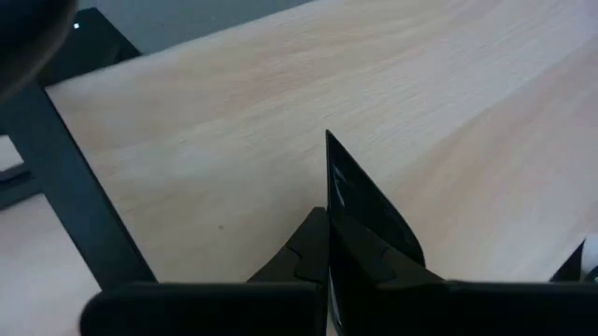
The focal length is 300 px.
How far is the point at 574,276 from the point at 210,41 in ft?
1.543

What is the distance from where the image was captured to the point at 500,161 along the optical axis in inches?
6.72

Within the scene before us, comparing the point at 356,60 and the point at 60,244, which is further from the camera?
the point at 60,244

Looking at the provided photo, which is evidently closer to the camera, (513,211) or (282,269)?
(282,269)

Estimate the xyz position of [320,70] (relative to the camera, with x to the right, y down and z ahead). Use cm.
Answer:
(0.8, -4.4, 13.3)

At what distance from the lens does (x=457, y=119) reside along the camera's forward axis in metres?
0.162

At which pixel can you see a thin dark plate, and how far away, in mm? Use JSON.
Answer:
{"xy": [360, 200], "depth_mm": 121}

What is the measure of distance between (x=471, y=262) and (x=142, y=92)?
6.70 inches

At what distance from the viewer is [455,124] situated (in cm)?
16.1

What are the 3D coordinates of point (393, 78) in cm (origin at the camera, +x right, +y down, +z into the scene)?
(4.6, -4.5, 14.8)

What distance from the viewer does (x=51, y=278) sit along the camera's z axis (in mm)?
209

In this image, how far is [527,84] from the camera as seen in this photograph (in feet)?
0.611

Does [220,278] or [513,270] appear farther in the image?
[513,270]

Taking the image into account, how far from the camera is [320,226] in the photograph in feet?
0.291

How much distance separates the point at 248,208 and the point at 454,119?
4.70 inches

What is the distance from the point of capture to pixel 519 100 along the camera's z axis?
0.182m

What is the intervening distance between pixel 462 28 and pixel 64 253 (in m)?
0.297

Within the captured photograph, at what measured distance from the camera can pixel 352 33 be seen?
14.2 centimetres
